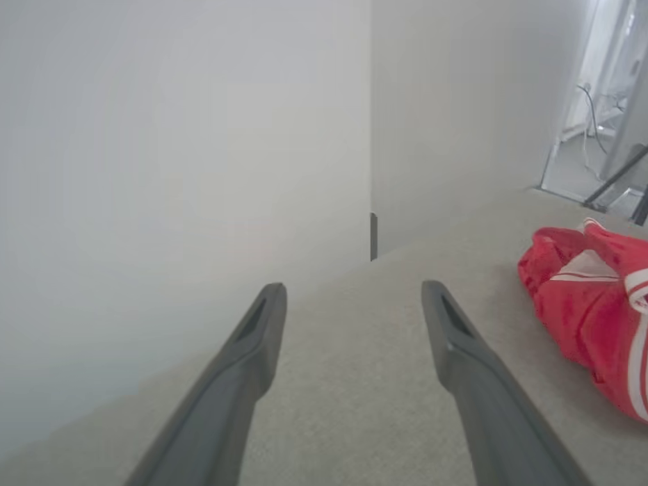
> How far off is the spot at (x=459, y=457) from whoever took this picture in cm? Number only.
21.9
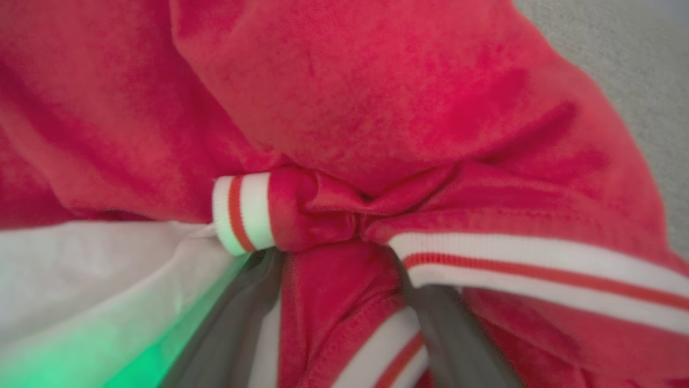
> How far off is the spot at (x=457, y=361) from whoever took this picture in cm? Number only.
6.0
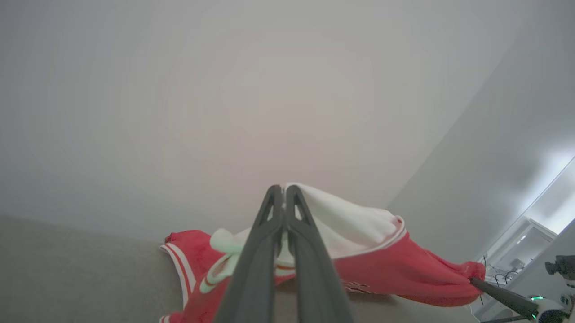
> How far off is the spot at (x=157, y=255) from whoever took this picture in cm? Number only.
24.8
